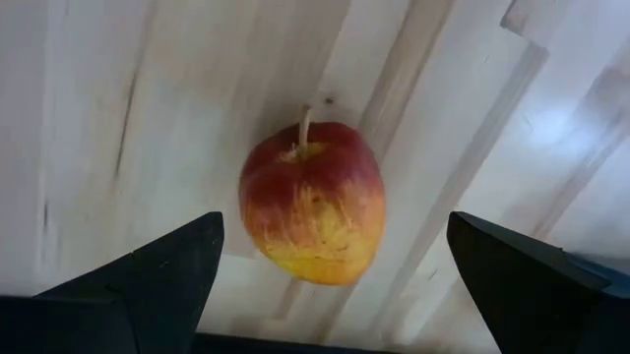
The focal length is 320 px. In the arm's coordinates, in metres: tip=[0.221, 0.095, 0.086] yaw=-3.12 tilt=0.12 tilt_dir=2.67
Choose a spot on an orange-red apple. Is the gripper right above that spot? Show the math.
Orange-red apple: pixel (313, 201)
Going straight down, the gripper lands at: (329, 188)
Error right in the image: about -0.007 m
Error up in the image: about -0.004 m
Image right, in the arm's axes = (cos(yaw), sin(yaw)) = (cos(-3.12), sin(-3.12)) = (-1.000, -0.022)
Image up, in the arm's axes = (-sin(yaw), cos(yaw)) = (0.022, -1.000)
Move = error right * image right + error up * image up = -0.007 * (-1.000, -0.022) + (-0.004) * (0.022, -1.000) = (0.007, 0.004) m
Target = tip + move = (0.221, 0.095) + (0.007, 0.004) = (0.228, 0.099) m
Distance to move = sqrt(0.007^2 + 0.004^2) = 0.008 m
Lined up (within 0.02 m)? 0.008 < 0.02, so yes
